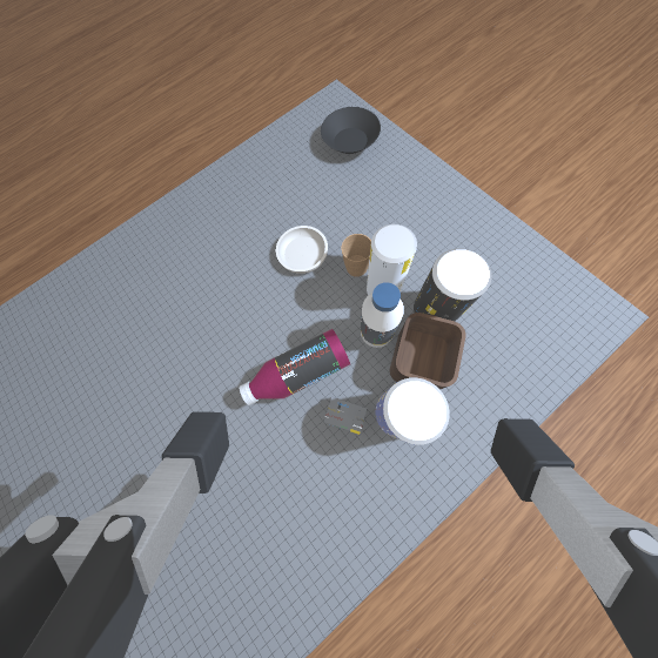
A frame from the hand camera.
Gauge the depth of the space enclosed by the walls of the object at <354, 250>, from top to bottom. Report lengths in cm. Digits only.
5.0
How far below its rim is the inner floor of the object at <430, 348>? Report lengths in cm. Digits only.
6.1
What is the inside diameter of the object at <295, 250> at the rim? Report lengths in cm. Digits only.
7.8
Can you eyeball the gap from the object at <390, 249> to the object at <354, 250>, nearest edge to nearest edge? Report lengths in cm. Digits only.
0.9
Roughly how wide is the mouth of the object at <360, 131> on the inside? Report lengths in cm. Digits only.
10.6
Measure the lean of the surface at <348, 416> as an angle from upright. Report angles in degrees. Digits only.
90
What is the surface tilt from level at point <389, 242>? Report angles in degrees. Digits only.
0
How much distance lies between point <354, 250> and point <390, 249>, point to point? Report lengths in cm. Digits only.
14.1
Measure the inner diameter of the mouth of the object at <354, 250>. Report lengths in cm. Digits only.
4.4
